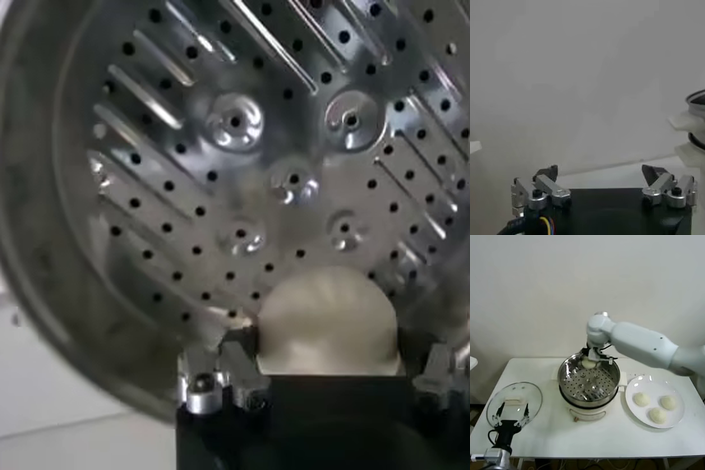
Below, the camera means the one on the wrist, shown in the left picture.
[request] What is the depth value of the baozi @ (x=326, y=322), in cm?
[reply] 22.0
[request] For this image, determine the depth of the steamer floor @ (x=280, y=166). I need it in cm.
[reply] 26.7
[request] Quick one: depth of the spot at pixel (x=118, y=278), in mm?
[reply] 299
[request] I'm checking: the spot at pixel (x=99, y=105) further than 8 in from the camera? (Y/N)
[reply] Y
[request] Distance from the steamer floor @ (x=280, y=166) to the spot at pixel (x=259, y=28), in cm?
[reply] 8.0
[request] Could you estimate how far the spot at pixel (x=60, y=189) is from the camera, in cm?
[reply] 26.8
